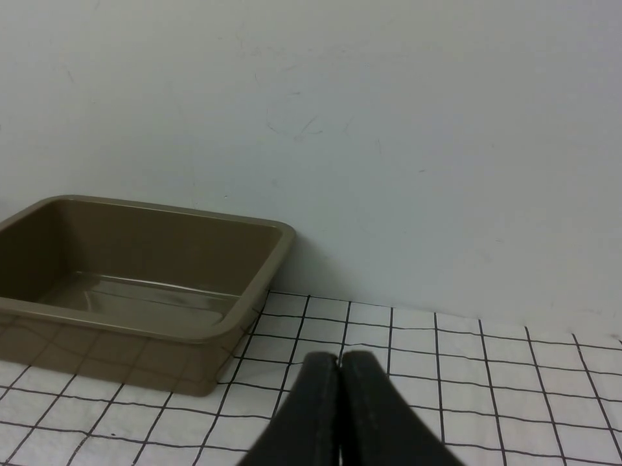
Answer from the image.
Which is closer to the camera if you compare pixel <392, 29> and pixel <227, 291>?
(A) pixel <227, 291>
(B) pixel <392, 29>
(B) pixel <392, 29>
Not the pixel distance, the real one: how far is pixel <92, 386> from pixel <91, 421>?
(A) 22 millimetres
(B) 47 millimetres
(B) 47 millimetres
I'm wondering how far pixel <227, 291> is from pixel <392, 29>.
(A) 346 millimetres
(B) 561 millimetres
(A) 346 millimetres
